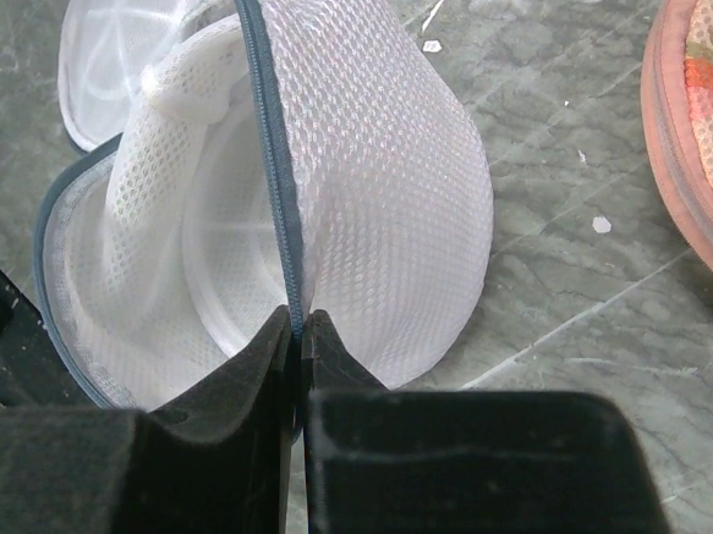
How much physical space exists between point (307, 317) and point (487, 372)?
13.0cm

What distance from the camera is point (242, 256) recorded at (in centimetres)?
23.2

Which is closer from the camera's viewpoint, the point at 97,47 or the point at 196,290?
the point at 196,290

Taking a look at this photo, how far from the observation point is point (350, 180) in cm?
14.5

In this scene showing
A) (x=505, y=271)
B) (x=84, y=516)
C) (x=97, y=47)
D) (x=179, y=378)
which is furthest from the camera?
(x=97, y=47)

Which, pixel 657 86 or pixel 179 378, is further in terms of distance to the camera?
pixel 179 378

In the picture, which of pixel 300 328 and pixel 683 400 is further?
pixel 683 400

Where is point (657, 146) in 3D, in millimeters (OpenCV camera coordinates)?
(105, -43, 192)

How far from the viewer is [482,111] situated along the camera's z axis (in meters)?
0.243

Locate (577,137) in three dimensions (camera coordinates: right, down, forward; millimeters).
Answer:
(94, -55, 230)

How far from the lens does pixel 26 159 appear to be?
33.7 cm

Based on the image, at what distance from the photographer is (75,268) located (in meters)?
0.194

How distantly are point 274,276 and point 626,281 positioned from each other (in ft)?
0.483

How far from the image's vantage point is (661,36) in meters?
0.187

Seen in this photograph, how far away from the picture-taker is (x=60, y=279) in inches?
7.54

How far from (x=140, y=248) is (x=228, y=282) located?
42mm

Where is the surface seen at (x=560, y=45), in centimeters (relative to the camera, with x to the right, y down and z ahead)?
(8.8, -9.6, 23.4)

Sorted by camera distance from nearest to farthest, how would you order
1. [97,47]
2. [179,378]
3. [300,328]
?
[300,328] → [179,378] → [97,47]

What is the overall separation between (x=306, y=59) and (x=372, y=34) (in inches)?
1.30

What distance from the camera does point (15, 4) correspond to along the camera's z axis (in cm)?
34.6

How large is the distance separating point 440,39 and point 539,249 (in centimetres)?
10.8

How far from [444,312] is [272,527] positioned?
0.140m

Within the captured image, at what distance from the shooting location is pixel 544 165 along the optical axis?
9.21 inches
